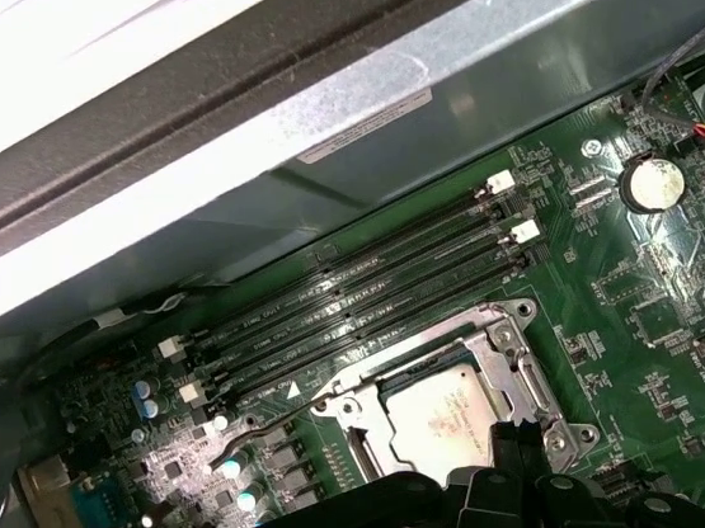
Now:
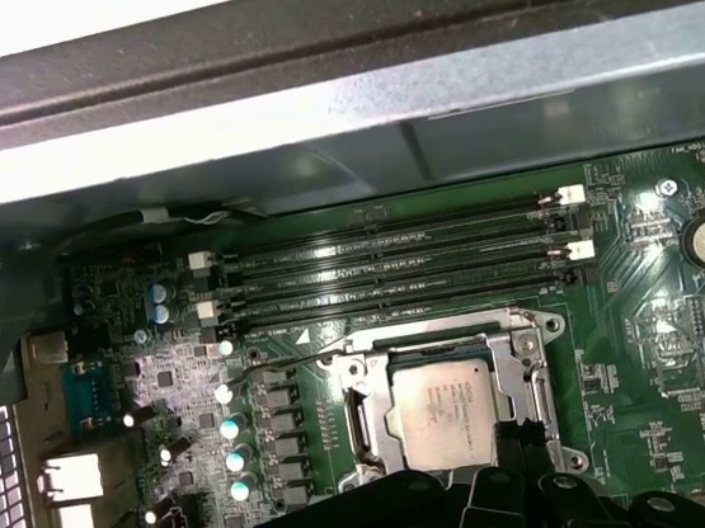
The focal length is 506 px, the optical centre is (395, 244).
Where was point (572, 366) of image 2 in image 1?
[555, 343]
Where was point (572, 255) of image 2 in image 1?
[519, 239]
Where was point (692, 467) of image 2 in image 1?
[699, 407]
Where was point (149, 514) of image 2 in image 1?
out of view
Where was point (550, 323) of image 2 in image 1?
[522, 308]
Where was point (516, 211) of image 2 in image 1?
[457, 211]
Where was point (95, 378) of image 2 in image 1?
[106, 490]
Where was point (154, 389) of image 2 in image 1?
[165, 482]
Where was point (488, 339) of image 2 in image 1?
[466, 341]
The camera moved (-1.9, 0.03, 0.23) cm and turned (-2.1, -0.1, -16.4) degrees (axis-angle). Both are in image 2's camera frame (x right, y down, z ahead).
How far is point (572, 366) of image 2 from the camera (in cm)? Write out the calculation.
Same point in image 1: (555, 343)
Lens distortion: small
Without the rotation = (555, 343) rotated by (2.1, 0.1, 16.4) degrees = (523, 365)
Shift in x = 523 - 572 = -49 px
Pixels from centre = 523 - 395 = 128 px
Depth = (focal length * move right - pixels from centre * move ahead) / shift = (506 * (-1.9) - 128 * 0.23) / (-49) = (-961.4 - 29.44) / (-49) = -990.84 / (-49) = 20.2 cm
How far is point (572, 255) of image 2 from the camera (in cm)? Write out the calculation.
Same point in image 1: (519, 239)
Lens distortion: small
Without the rotation = (519, 239) rotated by (2.1, 0.1, 16.4) degrees = (519, 256)
Shift in x = 519 - 572 = -53 px
Pixels from centre = 519 - 395 = 124 px
Depth = (focal length * move right - pixels from centre * move ahead) / shift = (506 * (-1.9) - 124 * 0.23) / (-53) = (-961.4 - 28.52) / (-53) = -989.92 / (-53) = 18.7 cm
